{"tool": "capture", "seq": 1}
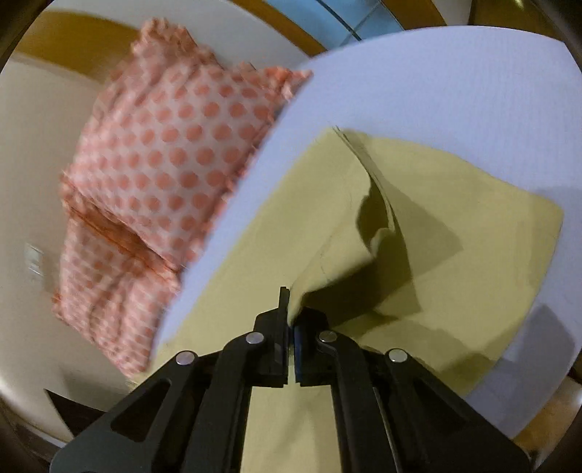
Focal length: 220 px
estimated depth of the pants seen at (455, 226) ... 9 cm
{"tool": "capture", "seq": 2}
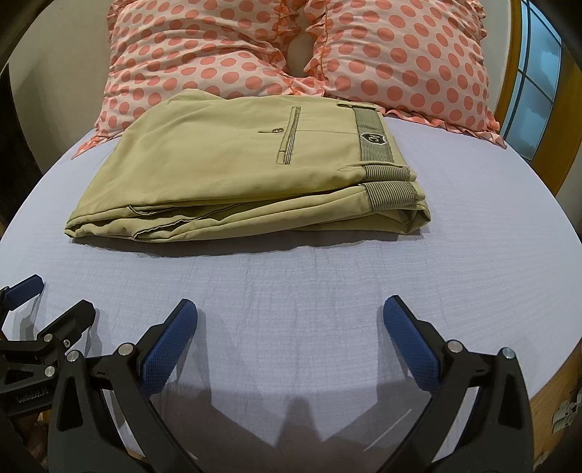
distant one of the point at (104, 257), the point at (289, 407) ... The point at (104, 257)
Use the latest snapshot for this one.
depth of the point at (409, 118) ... 30 cm
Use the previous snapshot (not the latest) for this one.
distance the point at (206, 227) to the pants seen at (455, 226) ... 36 cm
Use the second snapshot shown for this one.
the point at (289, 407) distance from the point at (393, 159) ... 19 cm
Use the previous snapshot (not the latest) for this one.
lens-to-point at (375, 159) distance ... 15 cm
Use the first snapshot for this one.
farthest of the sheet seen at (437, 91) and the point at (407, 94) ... The point at (407, 94)
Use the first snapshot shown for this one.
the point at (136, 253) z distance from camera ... 49 cm
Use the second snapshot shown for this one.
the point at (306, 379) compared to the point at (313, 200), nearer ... The point at (306, 379)
